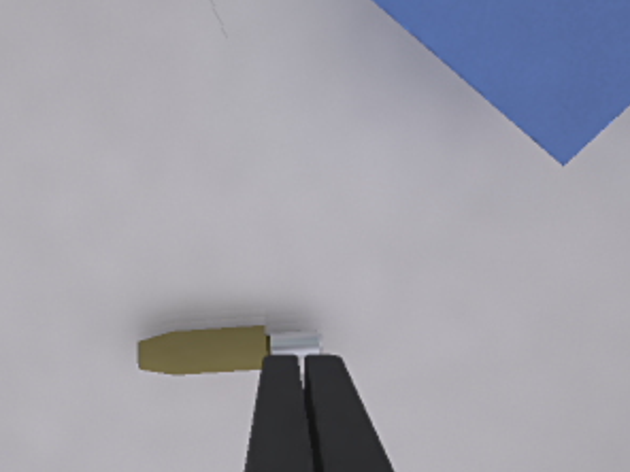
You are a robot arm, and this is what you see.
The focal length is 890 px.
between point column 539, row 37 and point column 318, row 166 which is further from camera point column 318, row 166
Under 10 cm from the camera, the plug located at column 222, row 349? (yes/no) no
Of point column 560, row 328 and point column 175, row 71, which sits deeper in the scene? point column 560, row 328
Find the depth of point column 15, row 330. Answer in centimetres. ~17.4 cm
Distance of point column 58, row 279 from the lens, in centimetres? ~16.9 cm
